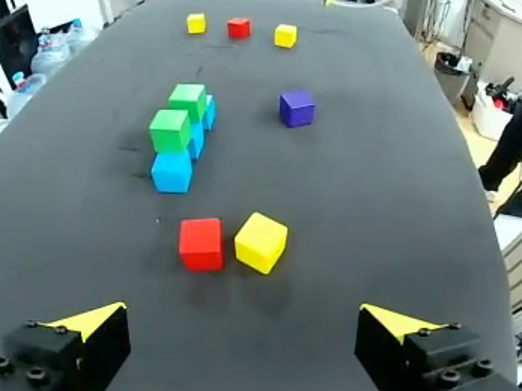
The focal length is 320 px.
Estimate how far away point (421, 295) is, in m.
0.223
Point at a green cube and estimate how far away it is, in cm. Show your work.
Position in the image: (172, 125)
Edges: (169, 110), (169, 151)
Size in pixels = 151 - 110 = 41 px
True size ≈ 3.8 cm
Depth = focal length * true size / size in pixels = 320 * 3.8 / 41 = 29.7 cm
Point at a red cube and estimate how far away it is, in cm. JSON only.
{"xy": [202, 245], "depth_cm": 23.1}
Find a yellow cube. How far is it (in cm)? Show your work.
Position in the image: (259, 242)
Edges: (248, 265), (271, 220)
Size in pixels = sqrt((271 - 248)^2 + (265 - 220)^2) = 51 px
True size ≈ 4.0 cm
Depth = focal length * true size / size in pixels = 320 * 4.0 / 51 = 25.1 cm
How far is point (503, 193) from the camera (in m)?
1.207
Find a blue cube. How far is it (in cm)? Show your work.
Position in the image: (172, 170)
Edges: (171, 152), (171, 193)
Size in pixels = 193 - 152 = 41 px
True size ≈ 3.8 cm
Depth = focal length * true size / size in pixels = 320 * 3.8 / 41 = 29.7 cm
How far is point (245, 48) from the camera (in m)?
0.497
